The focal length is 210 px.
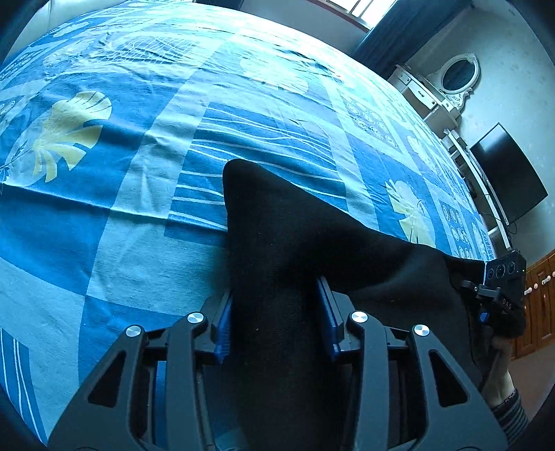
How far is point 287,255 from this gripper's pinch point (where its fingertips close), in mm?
29

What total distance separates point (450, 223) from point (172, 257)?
0.46 metres

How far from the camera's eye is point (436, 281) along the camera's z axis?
154mm

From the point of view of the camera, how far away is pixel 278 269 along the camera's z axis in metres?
0.10

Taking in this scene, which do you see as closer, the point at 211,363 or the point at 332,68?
the point at 211,363

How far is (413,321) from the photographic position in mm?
137

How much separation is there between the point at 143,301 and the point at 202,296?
3.2 cm

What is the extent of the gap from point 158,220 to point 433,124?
7.995ft

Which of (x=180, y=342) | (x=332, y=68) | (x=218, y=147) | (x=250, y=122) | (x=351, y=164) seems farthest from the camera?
(x=332, y=68)

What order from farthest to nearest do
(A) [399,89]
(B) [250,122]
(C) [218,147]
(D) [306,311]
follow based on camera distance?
(A) [399,89] → (B) [250,122] → (C) [218,147] → (D) [306,311]

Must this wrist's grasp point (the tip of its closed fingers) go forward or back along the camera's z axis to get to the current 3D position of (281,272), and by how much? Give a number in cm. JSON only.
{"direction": "back", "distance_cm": 2.5}

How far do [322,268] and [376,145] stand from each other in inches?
10.74

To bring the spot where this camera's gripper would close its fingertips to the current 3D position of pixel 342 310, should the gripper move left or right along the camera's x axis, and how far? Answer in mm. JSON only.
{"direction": "right", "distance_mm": 29}

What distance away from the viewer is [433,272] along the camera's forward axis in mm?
158

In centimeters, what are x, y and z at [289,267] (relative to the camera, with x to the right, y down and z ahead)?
(0.6, 2.2, 10.8)

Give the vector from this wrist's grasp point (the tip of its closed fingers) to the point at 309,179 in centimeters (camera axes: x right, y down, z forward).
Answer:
(2.8, -7.3, 5.0)

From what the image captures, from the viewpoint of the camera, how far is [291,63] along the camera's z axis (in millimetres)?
356

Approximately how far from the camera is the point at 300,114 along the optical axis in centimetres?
23.8

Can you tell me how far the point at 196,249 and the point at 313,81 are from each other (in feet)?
1.26

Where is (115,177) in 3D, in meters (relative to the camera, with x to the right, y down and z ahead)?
(-0.107, -0.031, 0.109)

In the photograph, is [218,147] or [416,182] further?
[416,182]

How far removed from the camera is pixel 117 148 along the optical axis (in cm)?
11.8

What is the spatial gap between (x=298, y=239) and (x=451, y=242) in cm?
35.1

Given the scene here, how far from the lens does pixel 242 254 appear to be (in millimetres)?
108

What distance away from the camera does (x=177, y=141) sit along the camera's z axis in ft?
0.47

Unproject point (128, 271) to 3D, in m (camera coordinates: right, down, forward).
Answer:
(-0.078, 0.025, 0.090)

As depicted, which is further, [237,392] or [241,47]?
[241,47]
